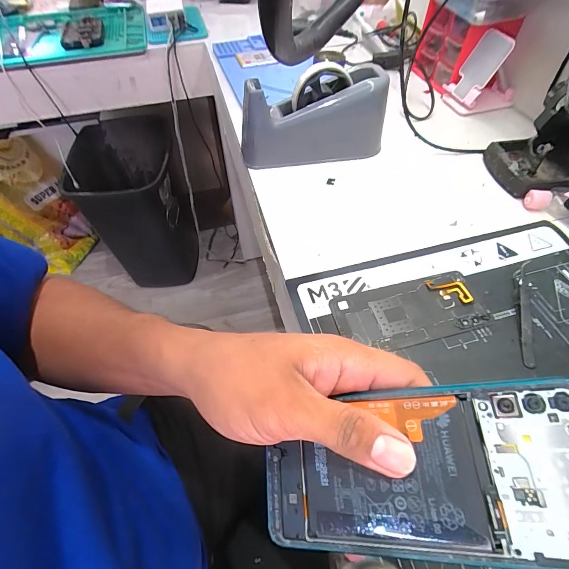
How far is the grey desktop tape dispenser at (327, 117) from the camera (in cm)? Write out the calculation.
Opposite edges: (242, 119), (386, 104)
Physical span ≈ 20.2 cm
Apparent span = √((386 - 242)² + (119 - 104)²) = 145 px
Focal length ≈ 330 px
Depth = focal length · physical span / apparent span = 330 · 20.2 / 145 = 46.0 cm
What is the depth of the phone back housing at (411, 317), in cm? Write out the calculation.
Opposite edges: (337, 331), (475, 298)
Physical span ≈ 14.3 cm
Apparent span = √((475 - 337)² + (331 - 298)²) = 142 px
Depth = focal length · physical span / apparent span = 330 · 14.3 / 142 = 33.2 cm
